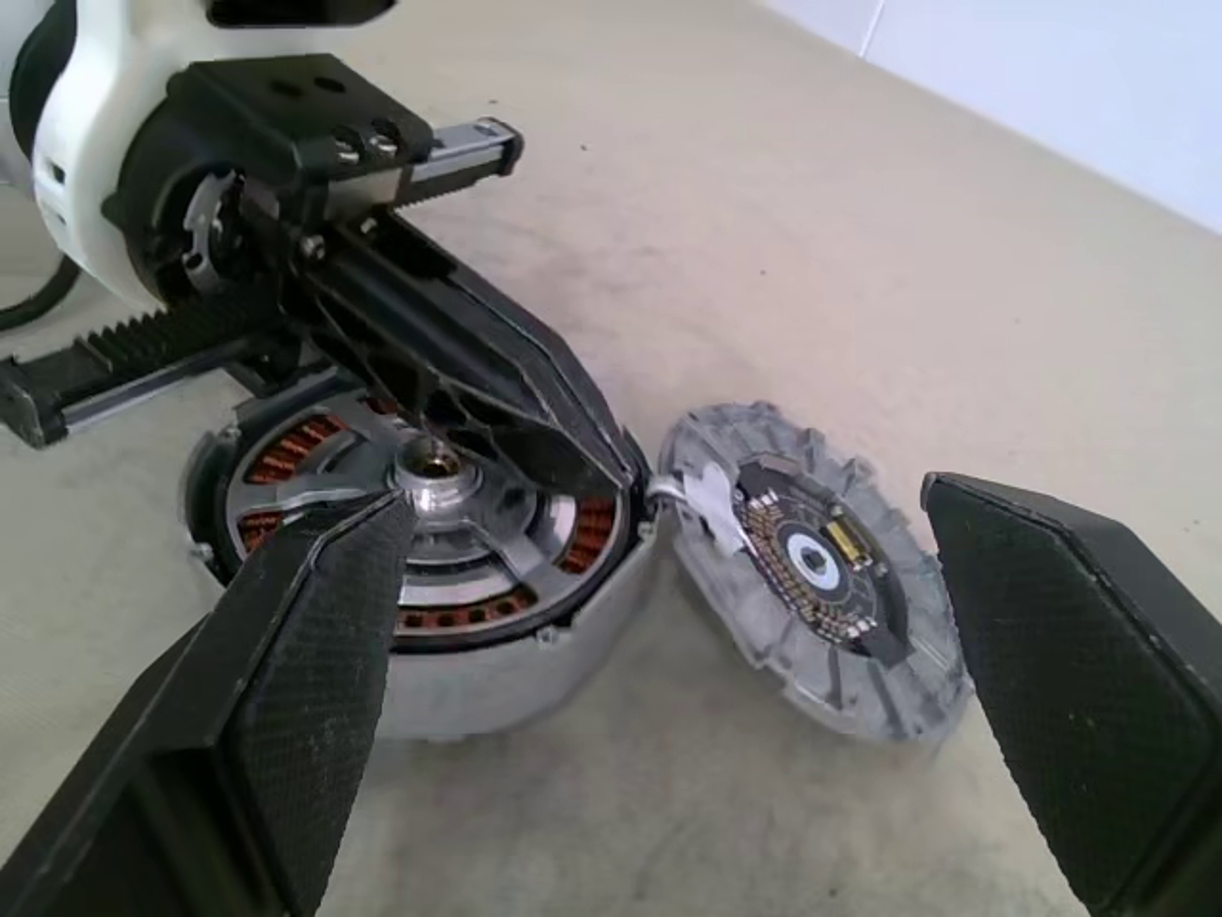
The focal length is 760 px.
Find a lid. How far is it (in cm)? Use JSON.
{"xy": [825, 591], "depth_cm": 16.3}
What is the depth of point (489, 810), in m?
0.130
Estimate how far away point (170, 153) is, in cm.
12.4
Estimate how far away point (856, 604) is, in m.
0.162
